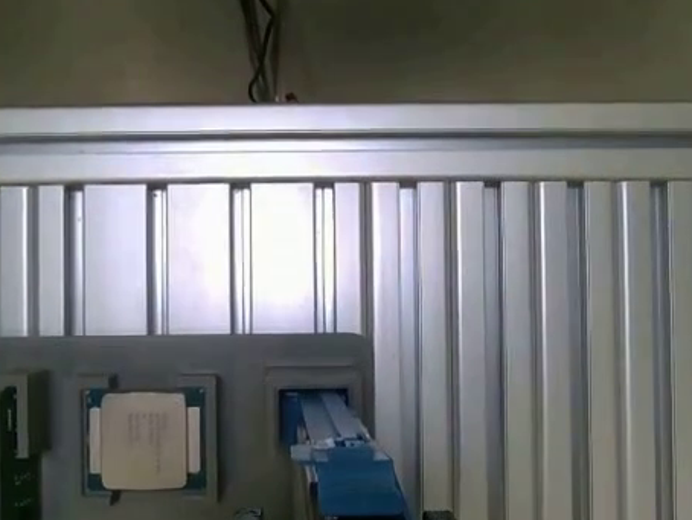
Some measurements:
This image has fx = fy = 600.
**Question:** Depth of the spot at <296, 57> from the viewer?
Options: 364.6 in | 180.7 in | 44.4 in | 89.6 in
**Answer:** 44.4 in

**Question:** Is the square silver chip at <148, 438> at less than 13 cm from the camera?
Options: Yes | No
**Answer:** No

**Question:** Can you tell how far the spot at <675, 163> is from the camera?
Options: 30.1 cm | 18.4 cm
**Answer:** 30.1 cm

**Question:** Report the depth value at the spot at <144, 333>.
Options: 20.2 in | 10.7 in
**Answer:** 10.7 in

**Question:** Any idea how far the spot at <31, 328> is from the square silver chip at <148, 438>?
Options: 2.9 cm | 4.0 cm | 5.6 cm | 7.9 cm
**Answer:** 7.9 cm

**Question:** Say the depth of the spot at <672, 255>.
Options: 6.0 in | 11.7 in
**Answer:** 11.7 in

